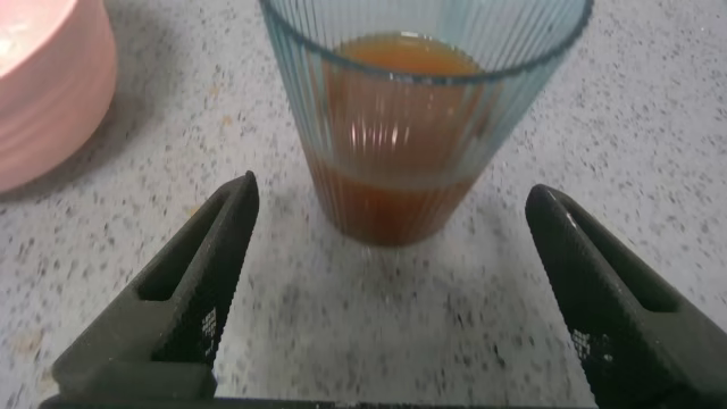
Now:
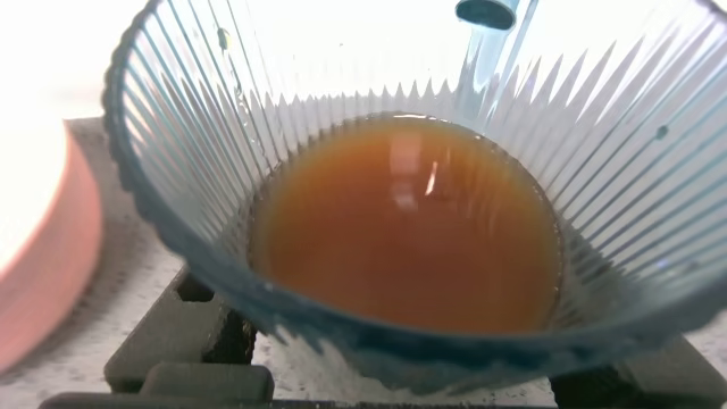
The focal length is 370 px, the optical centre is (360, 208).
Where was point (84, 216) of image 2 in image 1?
[103, 41]
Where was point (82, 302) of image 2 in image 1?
[99, 143]
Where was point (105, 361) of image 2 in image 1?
[123, 188]
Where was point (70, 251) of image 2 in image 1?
[93, 67]
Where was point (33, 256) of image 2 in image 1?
[64, 49]
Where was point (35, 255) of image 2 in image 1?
[66, 49]
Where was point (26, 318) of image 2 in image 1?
[58, 118]
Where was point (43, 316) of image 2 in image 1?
[71, 124]
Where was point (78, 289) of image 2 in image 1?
[99, 115]
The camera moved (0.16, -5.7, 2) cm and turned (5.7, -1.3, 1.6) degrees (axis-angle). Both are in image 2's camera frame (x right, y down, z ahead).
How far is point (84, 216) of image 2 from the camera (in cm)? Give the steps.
Match in image 1: (103, 41)
Lens distortion: small
Without the rotation = (103, 41) rotated by (-5.7, 1.3, -1.6) degrees = (121, 92)
Disparity in y = 92 - 216 = -124 px
Pixels from centre = 92 - 208 = -116 px
Depth = (focal length · move down - pixels from centre · move ahead) / disparity = (370 · (-5.7) - (-116) · 2) / (-124) = (-2109 - (-232)) / (-124) = -1877 / (-124) = 15.1 cm
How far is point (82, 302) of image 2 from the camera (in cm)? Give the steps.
Match in image 1: (99, 143)
Lens distortion: small
Without the rotation = (99, 143) rotated by (-5.7, 1.3, -1.6) degrees = (113, 188)
Disparity in y = 188 - 302 = -114 px
Pixels from centre = 188 - 208 = -20 px
Depth = (focal length · move down - pixels from centre · move ahead) / disparity = (370 · (-5.7) - (-20) · 2) / (-114) = (-2109 - (-40)) / (-114) = -2069 / (-114) = 18.1 cm
